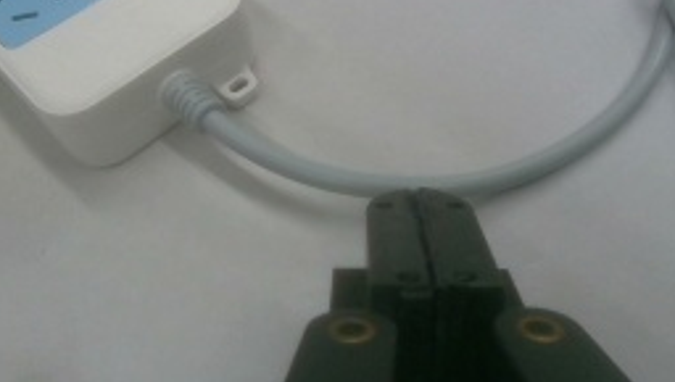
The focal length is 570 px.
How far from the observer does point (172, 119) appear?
186 mm

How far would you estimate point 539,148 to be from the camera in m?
0.184

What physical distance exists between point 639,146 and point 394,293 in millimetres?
139

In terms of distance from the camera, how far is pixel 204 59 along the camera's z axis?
0.180 meters

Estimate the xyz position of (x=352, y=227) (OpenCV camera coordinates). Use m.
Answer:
(0.005, 0.011, 0.173)

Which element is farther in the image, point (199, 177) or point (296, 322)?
point (199, 177)

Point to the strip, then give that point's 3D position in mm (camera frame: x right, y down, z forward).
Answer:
[54, 1], at (-87, -59, 180)

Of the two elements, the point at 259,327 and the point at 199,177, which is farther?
the point at 199,177

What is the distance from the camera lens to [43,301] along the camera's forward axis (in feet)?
0.538

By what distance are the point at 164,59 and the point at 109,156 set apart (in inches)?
1.40

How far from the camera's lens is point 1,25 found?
176mm

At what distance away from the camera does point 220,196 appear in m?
0.179

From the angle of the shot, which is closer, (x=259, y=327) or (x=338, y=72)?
(x=259, y=327)

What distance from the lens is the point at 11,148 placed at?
189 mm

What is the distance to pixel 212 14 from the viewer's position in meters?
0.176

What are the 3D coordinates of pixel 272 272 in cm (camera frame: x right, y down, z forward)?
(-1.8, 2.4, 16.7)

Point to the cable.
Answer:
(441, 183)

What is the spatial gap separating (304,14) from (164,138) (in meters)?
0.071

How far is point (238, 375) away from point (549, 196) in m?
0.106
